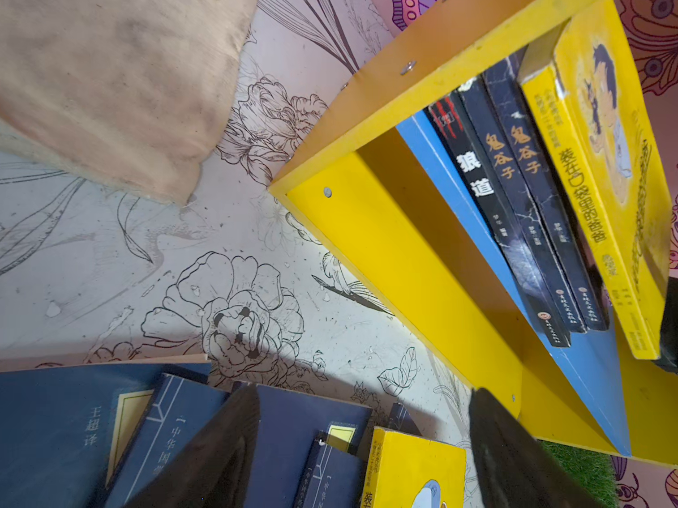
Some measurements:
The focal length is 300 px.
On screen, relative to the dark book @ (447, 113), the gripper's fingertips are lower.
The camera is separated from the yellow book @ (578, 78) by 14.5 cm.
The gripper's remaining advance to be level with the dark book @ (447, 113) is 10.6 cm.
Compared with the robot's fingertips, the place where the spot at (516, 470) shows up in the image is lower.
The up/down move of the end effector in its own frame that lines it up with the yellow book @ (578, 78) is 8.5 cm up.
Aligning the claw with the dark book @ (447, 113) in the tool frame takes 4.6 cm right and 6.9 cm up.
